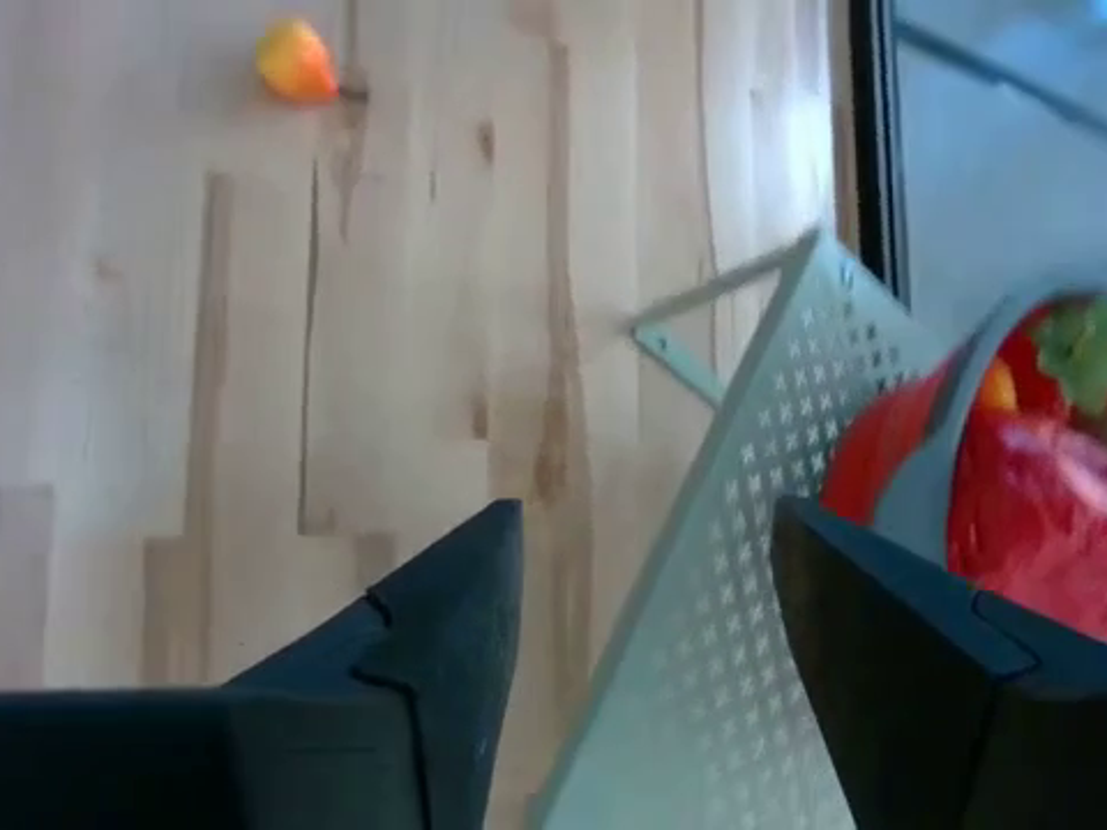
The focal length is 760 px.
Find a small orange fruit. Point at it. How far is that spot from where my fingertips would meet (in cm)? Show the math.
Where the fingertips would meet: at (667, 539), depth ≈ 10.9 cm
Small orange fruit: at (291, 56), depth ≈ 31.7 cm
Ahead = object depth − fingertip depth = 31.7 − 10.9 = 20.8 cm
Right of the fingertips ≈ -13.9 cm
Down from the fingertips ≈ -16.9 cm
Straight-line distance = √(ahead² + right² + down²) = √(20.8² + (-13.9)² + (-16.9)²) = 30.2 cm
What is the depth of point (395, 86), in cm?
36.3
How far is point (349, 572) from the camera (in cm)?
33.0
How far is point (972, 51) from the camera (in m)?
2.110
